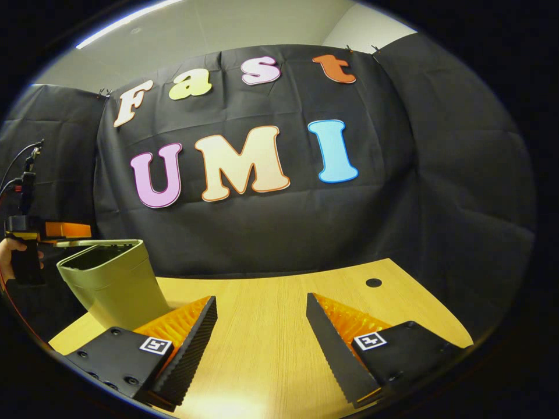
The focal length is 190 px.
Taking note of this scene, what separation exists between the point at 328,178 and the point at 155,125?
0.86 meters

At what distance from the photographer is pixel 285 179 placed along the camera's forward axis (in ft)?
2.48

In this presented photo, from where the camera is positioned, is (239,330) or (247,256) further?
(247,256)

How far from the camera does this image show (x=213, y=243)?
2.552 feet

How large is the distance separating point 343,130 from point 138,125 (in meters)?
1.00

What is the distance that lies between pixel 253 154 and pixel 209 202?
28.5 centimetres

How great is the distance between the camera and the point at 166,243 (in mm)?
755

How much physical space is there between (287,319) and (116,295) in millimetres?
402

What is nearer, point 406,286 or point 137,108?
point 406,286

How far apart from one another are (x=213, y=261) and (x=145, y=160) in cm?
63.9

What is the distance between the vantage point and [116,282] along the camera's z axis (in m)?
0.23

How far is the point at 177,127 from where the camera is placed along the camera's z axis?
721 mm

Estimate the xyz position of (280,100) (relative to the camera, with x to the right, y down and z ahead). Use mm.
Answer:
(25, -562, 748)

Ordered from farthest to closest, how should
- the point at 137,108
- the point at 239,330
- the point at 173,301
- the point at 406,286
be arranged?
1. the point at 137,108
2. the point at 173,301
3. the point at 406,286
4. the point at 239,330

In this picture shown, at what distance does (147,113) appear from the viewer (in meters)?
0.71

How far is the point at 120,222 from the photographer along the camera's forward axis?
0.72 metres

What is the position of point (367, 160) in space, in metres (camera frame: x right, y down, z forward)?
(0.390, -0.247, 0.760)

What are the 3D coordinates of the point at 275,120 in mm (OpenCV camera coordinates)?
(-4, -434, 748)

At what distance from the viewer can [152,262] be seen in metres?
0.75

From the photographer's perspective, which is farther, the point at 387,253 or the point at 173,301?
the point at 387,253

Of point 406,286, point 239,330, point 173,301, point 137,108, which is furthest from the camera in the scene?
point 137,108

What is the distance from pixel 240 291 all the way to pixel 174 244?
414 millimetres

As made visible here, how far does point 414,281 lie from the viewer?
1.503 ft
